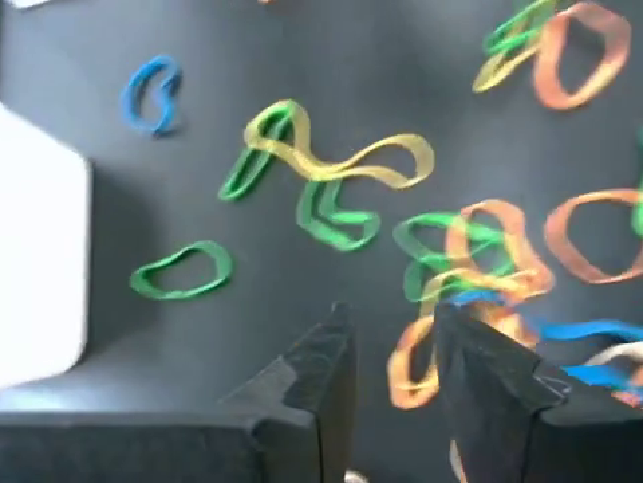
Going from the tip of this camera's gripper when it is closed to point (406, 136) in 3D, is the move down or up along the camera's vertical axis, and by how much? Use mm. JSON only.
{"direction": "up", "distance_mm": 94}

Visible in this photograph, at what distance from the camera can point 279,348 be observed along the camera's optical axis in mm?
301

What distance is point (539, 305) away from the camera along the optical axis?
0.26 meters

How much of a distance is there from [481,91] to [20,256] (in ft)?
1.08

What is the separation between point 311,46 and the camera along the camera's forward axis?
1.110 ft

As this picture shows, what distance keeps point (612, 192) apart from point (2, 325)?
0.39 metres

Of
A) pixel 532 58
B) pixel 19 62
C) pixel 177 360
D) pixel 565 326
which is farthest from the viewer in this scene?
pixel 19 62

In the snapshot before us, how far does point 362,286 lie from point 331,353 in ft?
0.71

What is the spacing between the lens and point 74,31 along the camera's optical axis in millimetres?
413

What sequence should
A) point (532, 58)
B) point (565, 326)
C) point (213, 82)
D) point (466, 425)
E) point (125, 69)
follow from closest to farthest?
point (466, 425) → point (565, 326) → point (532, 58) → point (213, 82) → point (125, 69)

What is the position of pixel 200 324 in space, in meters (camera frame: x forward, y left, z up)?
(0.322, 0.087, -0.060)

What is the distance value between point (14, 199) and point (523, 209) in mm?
334

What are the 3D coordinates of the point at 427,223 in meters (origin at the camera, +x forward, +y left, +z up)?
(0.286, -0.072, 0.012)

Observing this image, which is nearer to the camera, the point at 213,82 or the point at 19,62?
the point at 213,82

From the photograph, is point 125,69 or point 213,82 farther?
point 125,69

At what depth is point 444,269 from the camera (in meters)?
0.28

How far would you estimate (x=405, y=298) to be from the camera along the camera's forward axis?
282 mm

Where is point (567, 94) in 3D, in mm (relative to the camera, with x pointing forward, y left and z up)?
(274, -163, 97)

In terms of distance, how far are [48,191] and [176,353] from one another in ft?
0.49

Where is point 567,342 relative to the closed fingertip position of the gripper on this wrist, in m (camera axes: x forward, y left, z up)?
(0.138, -0.128, -0.040)

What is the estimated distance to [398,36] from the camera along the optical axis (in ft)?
1.04

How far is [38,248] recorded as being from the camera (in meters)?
0.31

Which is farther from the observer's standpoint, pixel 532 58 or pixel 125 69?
pixel 125 69

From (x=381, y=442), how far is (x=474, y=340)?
218 mm

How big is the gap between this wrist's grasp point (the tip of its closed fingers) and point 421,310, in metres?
0.18

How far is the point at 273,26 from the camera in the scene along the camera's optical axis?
1.154 ft

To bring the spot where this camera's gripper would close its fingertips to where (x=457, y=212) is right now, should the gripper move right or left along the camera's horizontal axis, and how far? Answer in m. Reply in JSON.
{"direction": "right", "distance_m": 0.071}
